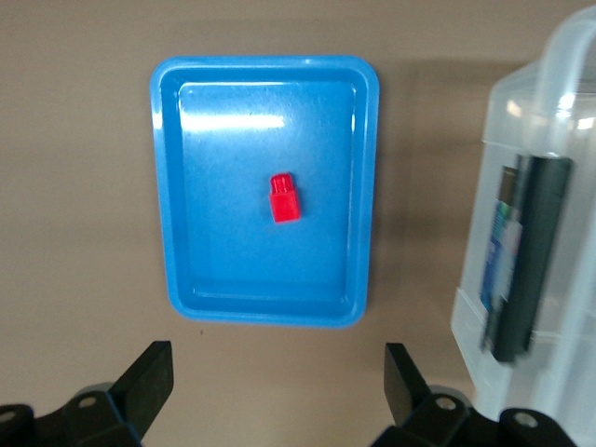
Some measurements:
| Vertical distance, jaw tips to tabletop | 316 mm |
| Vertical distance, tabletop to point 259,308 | 15 mm |
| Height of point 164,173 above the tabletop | 26 mm |
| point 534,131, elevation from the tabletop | 159 mm |
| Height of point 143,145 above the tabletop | 0 mm |
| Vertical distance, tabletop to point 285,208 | 28 mm |
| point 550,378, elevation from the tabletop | 184 mm |
